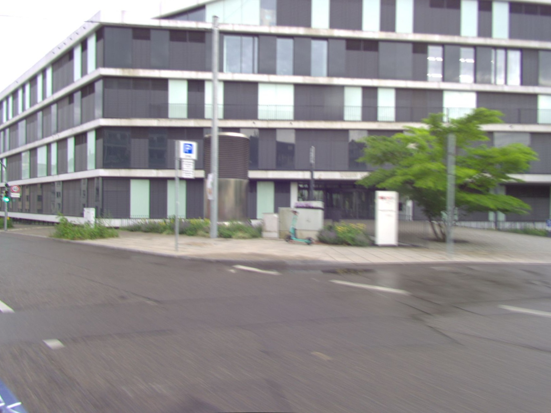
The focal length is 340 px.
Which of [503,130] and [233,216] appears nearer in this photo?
[233,216]

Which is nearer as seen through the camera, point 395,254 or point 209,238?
point 395,254

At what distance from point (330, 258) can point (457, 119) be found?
8240 mm

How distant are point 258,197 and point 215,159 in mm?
8075

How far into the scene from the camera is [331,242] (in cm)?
1307

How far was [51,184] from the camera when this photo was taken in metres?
31.6

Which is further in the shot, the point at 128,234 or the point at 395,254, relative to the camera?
the point at 128,234

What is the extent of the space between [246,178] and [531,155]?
1267cm

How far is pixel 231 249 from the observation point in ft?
38.9

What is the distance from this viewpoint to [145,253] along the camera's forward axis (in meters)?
11.6

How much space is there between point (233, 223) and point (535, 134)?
24.2 metres

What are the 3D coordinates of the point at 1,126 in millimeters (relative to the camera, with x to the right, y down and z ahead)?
(-35874, -10144, 43161)

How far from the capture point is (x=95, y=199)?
25.3 m

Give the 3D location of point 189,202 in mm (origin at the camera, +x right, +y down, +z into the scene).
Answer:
(-6527, -298, 25583)

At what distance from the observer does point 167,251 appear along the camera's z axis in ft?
39.0

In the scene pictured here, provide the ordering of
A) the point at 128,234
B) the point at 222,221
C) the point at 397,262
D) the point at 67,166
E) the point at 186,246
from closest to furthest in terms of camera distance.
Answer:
the point at 397,262, the point at 186,246, the point at 222,221, the point at 128,234, the point at 67,166

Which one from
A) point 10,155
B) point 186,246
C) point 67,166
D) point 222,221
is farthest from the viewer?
point 10,155

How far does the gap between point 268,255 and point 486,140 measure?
11955 millimetres

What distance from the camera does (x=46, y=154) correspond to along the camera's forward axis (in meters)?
32.2

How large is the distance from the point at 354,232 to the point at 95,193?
20646 millimetres

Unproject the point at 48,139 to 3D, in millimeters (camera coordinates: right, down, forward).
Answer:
(-21334, -6058, 31118)

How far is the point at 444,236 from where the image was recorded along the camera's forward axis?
16.1 meters

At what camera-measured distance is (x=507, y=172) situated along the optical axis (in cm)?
1539
